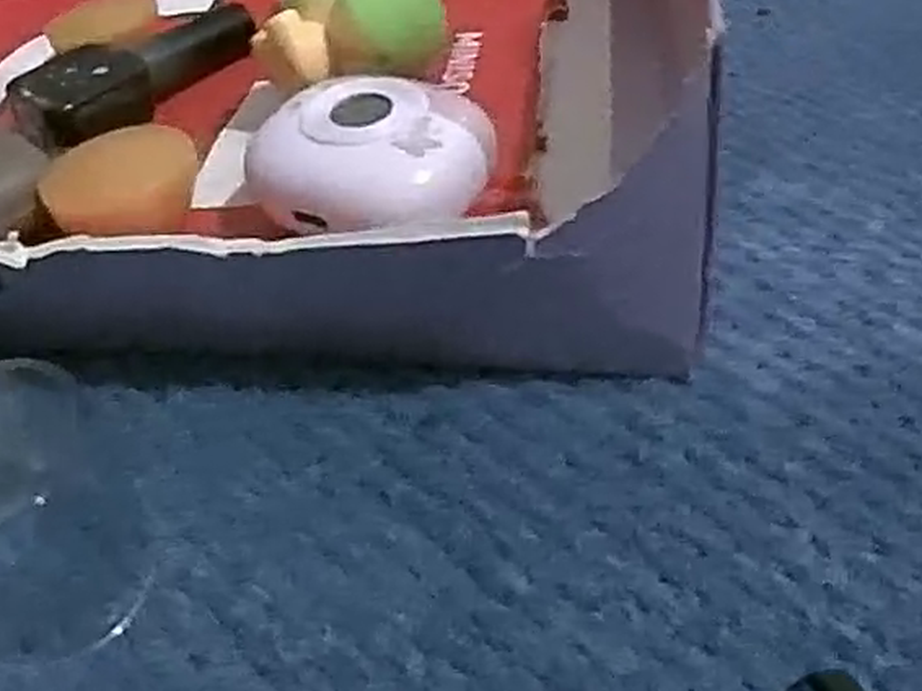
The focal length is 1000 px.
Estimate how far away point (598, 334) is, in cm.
16.7
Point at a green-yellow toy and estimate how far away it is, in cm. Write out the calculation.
Pixel: (367, 17)
Opposite edges: (257, 35), (445, 14)
Apparent size = sqrt((445 - 257)^2 + (35 - 14)^2) = 189 px
True size: about 4.7 cm
Distance = focal length * true size / apparent size = 1000 * 4.7 / 189 = 24.9 cm
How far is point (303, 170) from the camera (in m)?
0.20
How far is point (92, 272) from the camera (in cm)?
17.1
